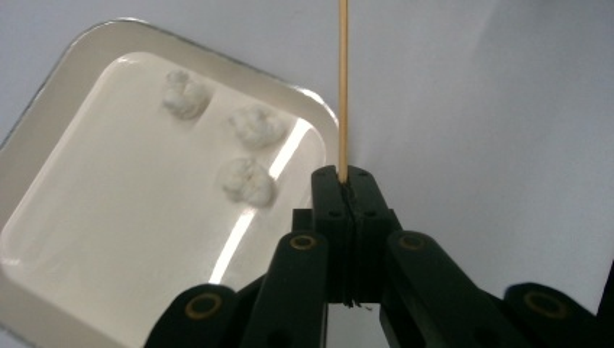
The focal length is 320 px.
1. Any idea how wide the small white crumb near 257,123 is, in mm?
It's about 20 mm across.
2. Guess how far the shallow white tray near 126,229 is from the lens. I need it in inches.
I'd say 6.2 in.
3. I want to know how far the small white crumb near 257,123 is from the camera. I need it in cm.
The small white crumb near 257,123 sits about 14.5 cm away.
